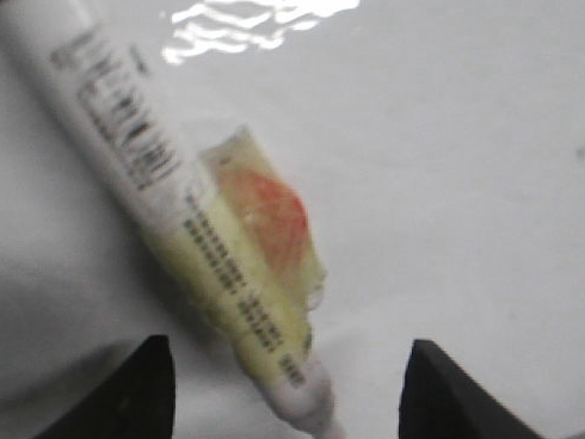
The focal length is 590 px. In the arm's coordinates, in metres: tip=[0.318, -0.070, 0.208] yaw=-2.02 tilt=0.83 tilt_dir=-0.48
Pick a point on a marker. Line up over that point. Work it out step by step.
Marker: at (44, 8)
Spot straight below the gripper: (285, 394)
Gap right in the image ≈ -0.042 m
Gap up in the image ≈ 0.044 m
Image right, in the arm's axes = (cos(yaw), sin(yaw)) = (cos(-2.02), sin(-2.02)) = (-0.434, -0.901)
Image up, in the arm's axes = (-sin(yaw), cos(yaw)) = (0.901, -0.434)
Move = gap right · image right + gap up · image up = -0.042 · (-0.434, -0.901) + 0.044 · (0.901, -0.434) = (0.058, 0.019) m
New position = tip + move = (0.318, -0.070) + (0.058, 0.019) = (0.376, -0.051) m
Length of the move = √(0.058² + 0.019²) = 0.061 m
Lined up before moving (within 0.02 m)? 0.061 ≥ 0.02, so no
